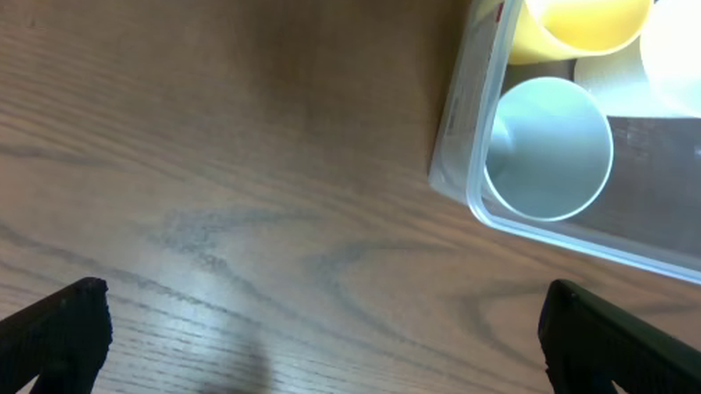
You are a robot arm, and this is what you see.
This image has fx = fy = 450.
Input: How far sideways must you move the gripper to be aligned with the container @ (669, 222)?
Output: Right: 0.267 m
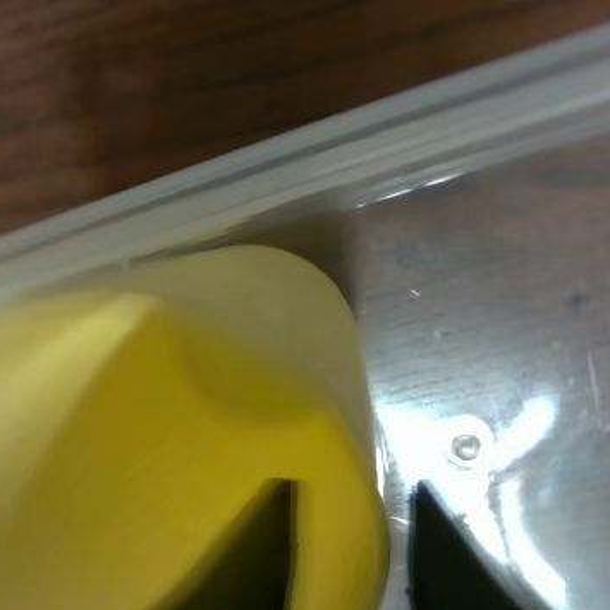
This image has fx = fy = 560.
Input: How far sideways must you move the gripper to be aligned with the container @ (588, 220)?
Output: Right: 0.067 m
